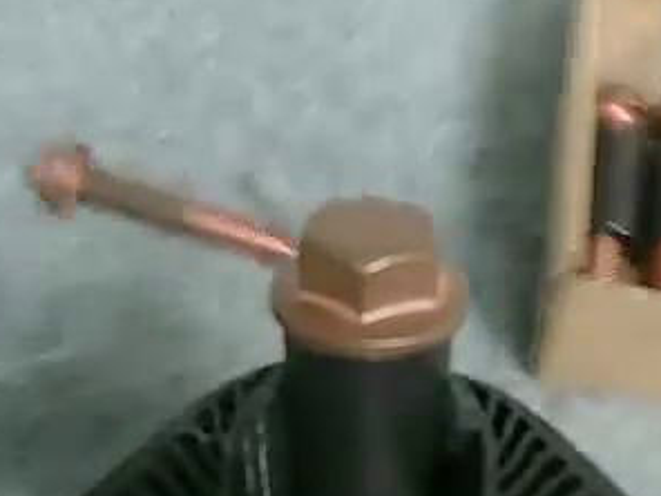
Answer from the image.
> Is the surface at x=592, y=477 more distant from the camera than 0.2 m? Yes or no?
no
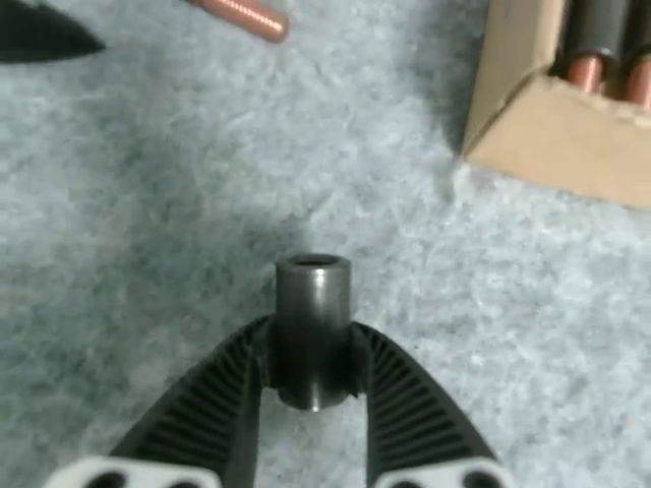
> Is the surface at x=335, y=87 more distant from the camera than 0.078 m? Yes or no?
yes
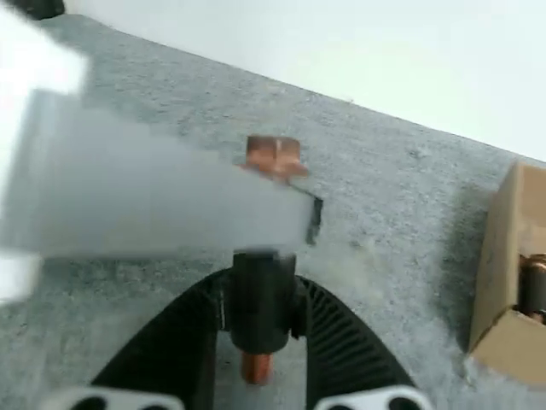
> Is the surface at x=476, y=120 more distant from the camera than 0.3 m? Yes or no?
yes
